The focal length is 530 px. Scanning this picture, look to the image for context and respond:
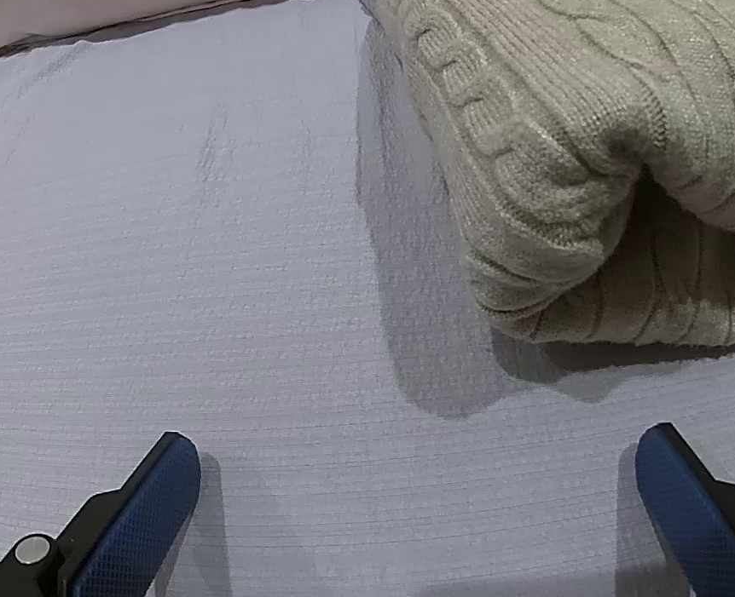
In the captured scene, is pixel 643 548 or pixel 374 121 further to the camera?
pixel 374 121

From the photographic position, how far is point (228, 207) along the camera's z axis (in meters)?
0.166

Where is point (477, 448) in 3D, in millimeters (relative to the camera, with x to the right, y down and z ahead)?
(25, 34, 115)

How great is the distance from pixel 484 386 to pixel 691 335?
52 millimetres

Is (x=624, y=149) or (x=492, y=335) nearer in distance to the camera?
(x=624, y=149)

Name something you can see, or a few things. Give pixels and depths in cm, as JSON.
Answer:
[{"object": "bed sheet", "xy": [78, 261], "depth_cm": 16.1}]

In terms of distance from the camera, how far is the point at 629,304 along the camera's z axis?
0.098m

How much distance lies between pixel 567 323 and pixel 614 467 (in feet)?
0.131

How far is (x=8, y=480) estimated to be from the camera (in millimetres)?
118

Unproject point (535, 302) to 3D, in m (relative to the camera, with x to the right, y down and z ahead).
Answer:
(0.030, 0.001, 0.091)

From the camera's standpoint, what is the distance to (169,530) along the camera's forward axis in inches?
3.76

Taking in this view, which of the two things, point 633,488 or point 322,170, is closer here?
point 633,488

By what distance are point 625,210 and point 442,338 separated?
59mm

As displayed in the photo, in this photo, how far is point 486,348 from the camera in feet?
0.423

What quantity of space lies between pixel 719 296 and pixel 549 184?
0.203ft

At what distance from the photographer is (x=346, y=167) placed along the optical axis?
0.561ft

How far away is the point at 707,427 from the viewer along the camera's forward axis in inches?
4.22

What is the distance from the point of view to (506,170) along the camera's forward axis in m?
0.080
